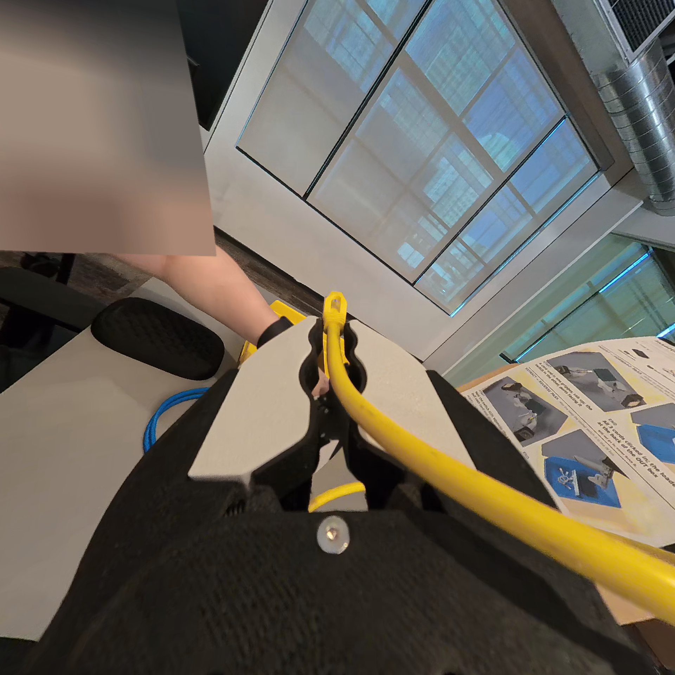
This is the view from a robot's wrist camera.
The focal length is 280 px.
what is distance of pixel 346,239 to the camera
297.0 cm
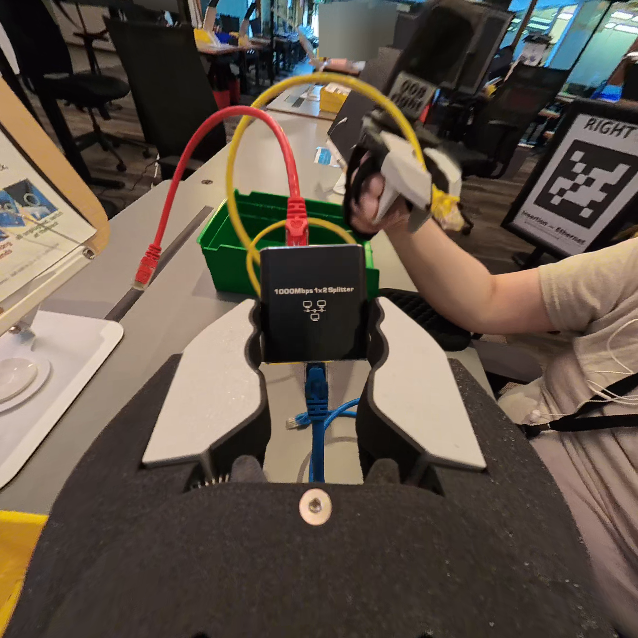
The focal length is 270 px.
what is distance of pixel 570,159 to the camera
64.2 cm
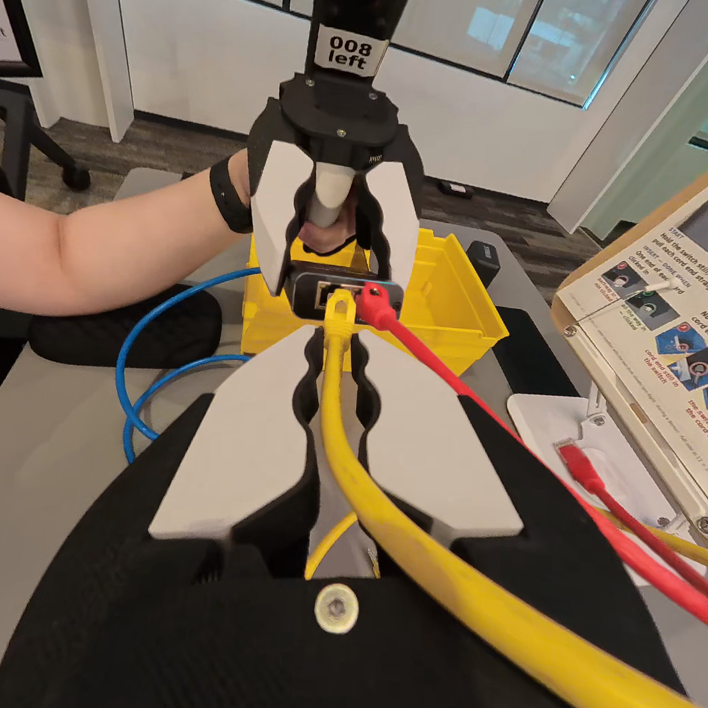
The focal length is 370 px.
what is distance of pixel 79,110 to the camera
214.6 cm
